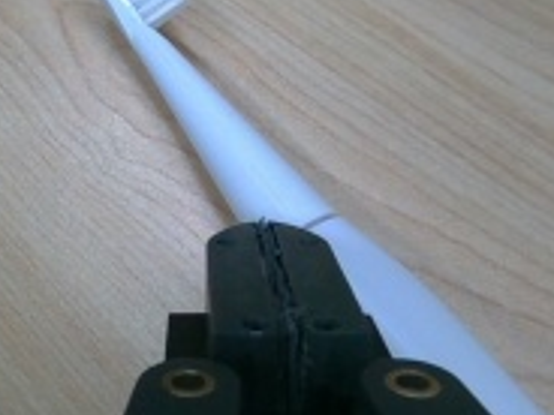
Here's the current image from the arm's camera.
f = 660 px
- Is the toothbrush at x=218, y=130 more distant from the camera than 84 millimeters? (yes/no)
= Yes.
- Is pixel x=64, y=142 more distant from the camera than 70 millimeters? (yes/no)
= Yes.
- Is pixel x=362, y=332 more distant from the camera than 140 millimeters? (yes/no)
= No.
